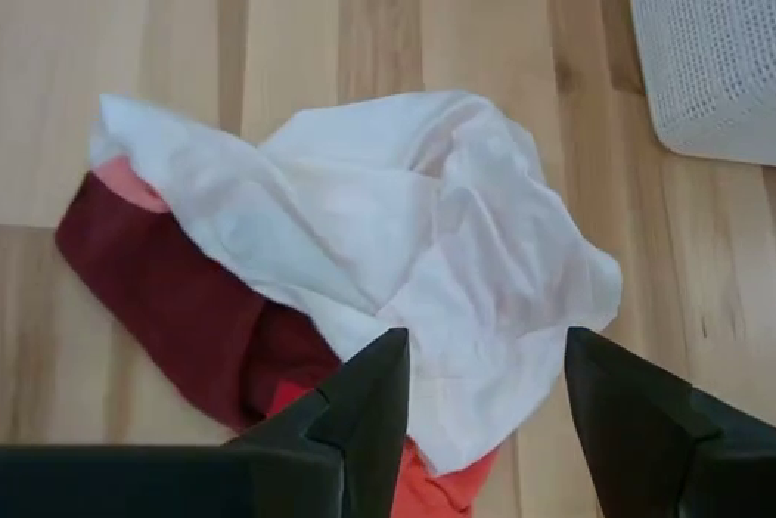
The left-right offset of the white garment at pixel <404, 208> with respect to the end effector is 1.0 in left.
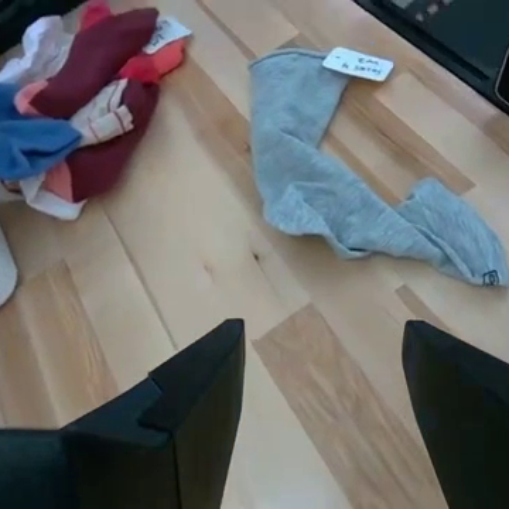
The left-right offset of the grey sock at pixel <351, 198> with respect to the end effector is 1.3 in right.
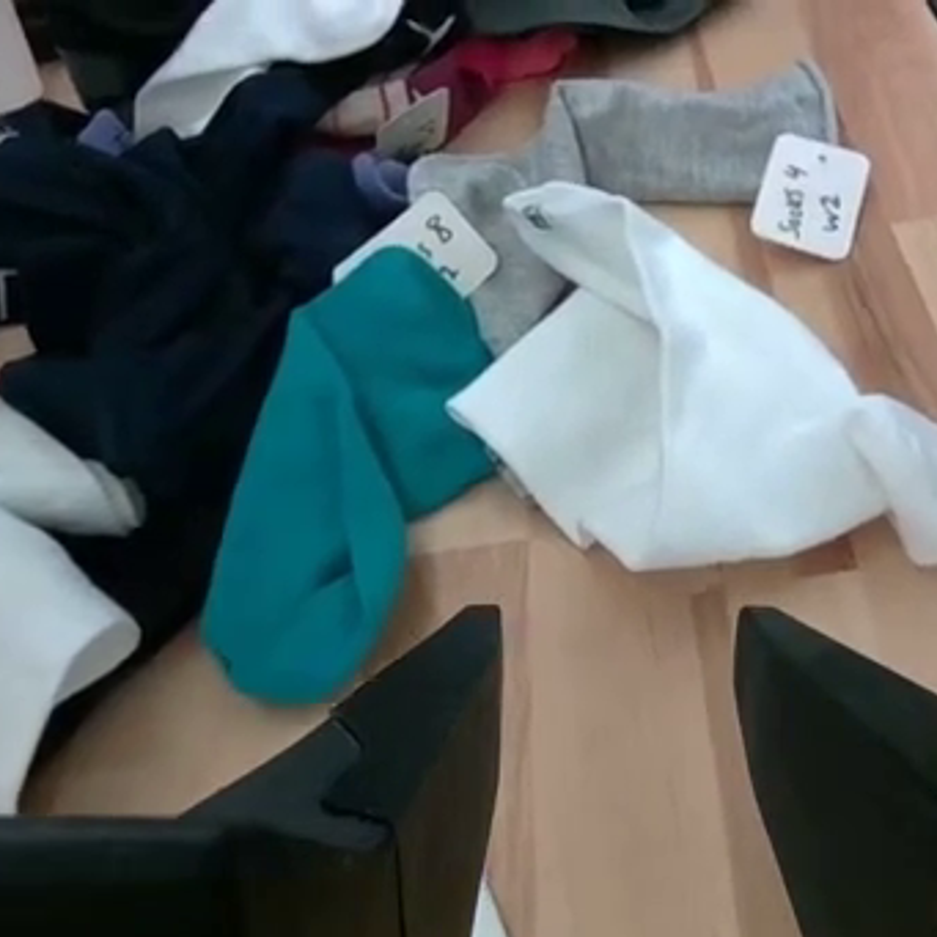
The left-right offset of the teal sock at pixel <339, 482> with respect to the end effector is 2.7 in left.
